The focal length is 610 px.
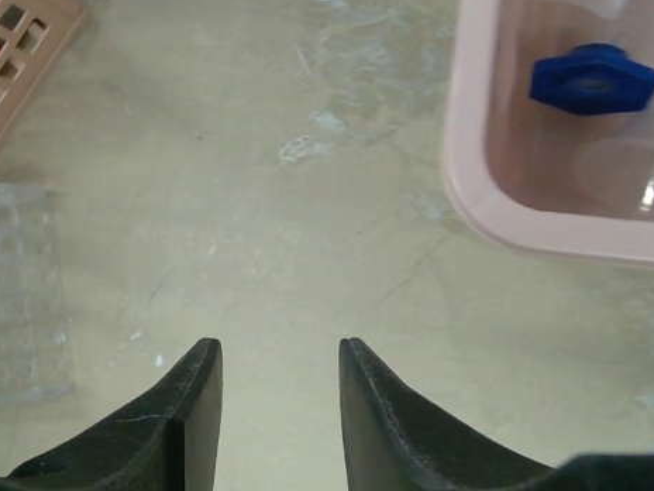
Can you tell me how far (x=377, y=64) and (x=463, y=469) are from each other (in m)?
0.301

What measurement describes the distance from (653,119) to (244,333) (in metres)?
0.238

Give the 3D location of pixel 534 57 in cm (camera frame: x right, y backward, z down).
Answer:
(10.4, -32.3, -9.4)

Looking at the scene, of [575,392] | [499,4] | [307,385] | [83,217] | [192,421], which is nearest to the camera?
[192,421]

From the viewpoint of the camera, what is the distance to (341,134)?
0.347m

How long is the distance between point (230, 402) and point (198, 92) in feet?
0.610

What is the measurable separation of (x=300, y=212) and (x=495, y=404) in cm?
14.8

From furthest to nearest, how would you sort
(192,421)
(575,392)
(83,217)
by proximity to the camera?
(83,217) > (575,392) > (192,421)

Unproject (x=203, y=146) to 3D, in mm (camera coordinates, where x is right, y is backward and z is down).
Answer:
(-74, -366, -59)

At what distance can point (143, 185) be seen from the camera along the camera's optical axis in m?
0.374

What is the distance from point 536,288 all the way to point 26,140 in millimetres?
327

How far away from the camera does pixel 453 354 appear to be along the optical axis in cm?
32.7

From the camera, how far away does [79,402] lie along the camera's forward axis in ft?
1.236

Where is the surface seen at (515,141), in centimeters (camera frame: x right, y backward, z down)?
(9.4, -31.9, -5.2)

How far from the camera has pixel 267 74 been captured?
0.359m

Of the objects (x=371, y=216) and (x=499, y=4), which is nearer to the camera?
(x=499, y=4)

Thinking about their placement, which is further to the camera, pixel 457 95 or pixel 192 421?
pixel 457 95

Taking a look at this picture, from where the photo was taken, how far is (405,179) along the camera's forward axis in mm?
338

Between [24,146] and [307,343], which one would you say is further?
[24,146]

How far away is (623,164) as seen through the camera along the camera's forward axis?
1.007 feet

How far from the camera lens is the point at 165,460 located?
75 millimetres

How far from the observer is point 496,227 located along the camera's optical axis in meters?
0.185

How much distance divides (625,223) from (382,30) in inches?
8.20
